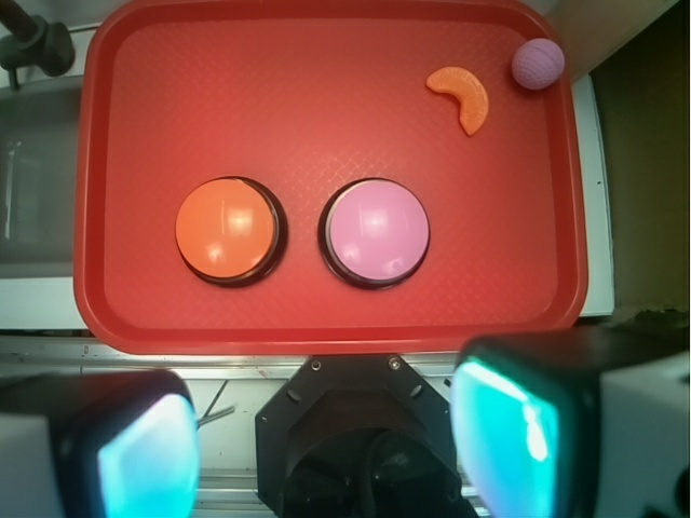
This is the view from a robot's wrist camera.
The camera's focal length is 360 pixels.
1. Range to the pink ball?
27.1 cm.
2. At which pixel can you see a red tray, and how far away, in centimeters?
[109, 314], 27.8 cm
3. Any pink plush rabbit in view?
No.
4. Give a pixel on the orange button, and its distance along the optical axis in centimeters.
[226, 228], 26.0 cm
